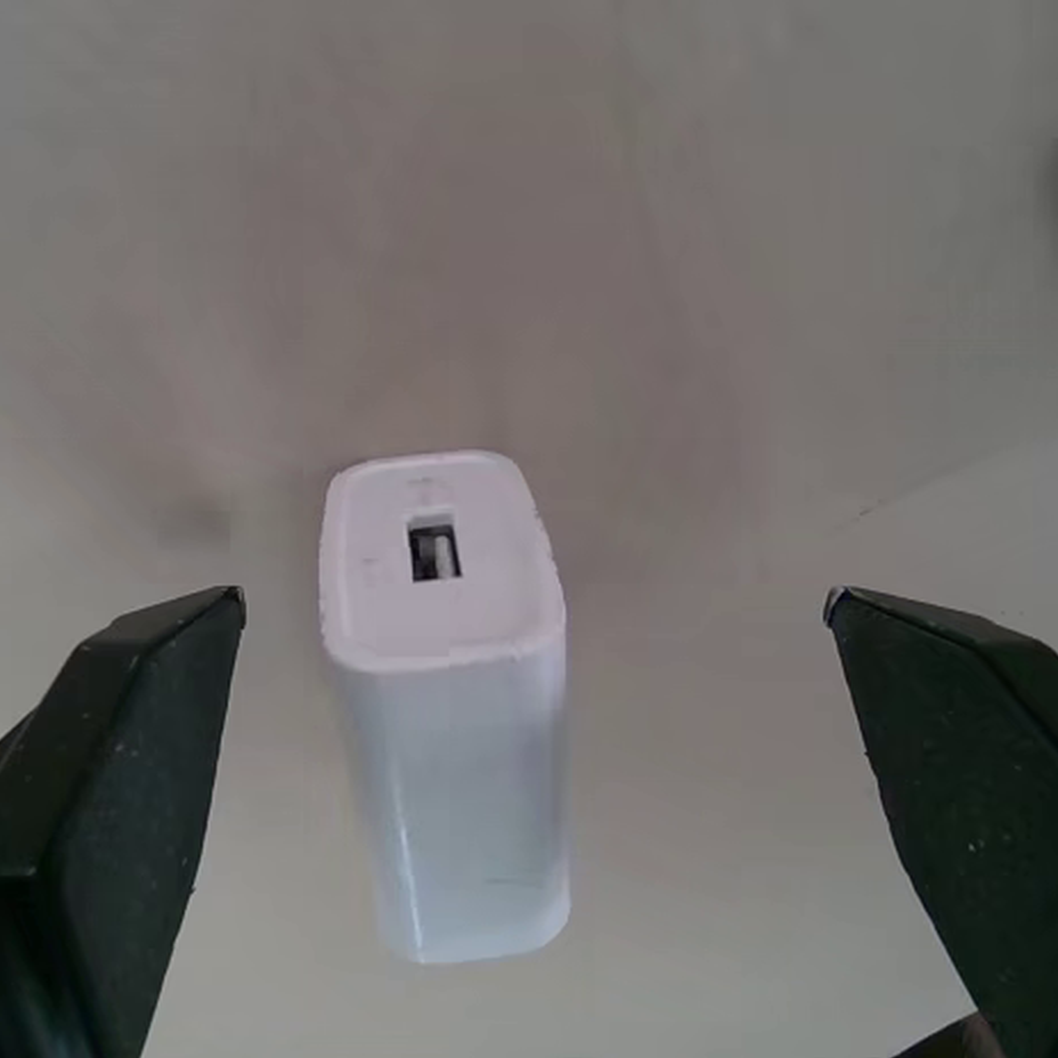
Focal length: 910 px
estimated depth of the small white plastic charger block:
3.3 inches
grip width for the small white plastic charger block:
0.8 inches
the small white plastic charger block real-world length:
2.4 inches
